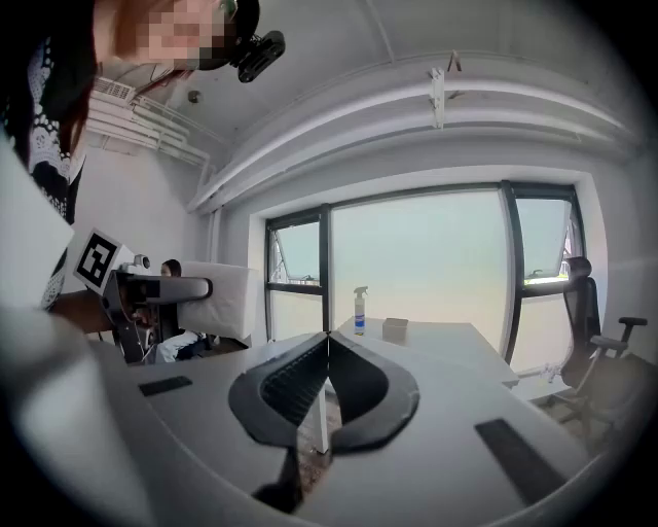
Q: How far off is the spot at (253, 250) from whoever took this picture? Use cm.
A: About 177.4 centimeters.
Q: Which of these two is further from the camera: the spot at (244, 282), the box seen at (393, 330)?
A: The box seen at (393, 330) is more distant.
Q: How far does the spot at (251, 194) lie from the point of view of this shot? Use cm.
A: Depth: 168.9 centimeters.
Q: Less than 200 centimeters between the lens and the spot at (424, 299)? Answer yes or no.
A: Yes
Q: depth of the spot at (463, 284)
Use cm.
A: I'd say 101.2 centimeters.
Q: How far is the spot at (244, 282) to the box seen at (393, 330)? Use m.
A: It comes to 0.731 meters.
